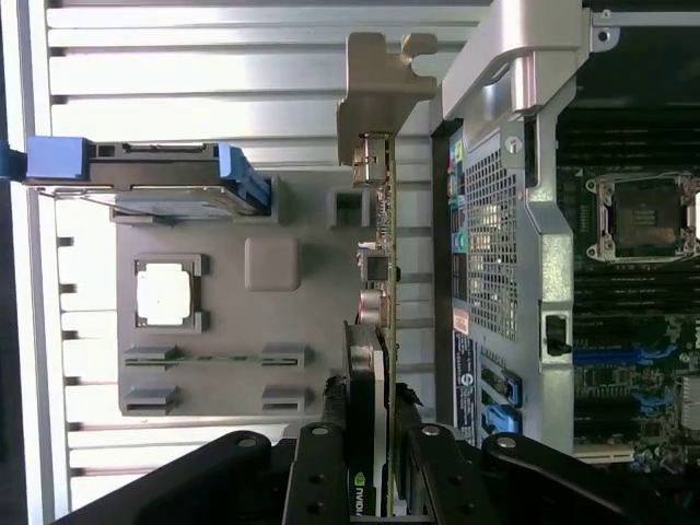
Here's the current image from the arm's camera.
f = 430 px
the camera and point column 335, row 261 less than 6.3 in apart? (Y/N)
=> N
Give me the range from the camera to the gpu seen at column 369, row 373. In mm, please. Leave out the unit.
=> 134
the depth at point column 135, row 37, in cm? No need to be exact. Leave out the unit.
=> 36
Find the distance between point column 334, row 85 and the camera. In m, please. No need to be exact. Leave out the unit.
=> 0.37
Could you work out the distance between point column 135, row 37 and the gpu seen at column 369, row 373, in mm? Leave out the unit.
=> 375
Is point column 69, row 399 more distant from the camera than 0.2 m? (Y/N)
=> Y
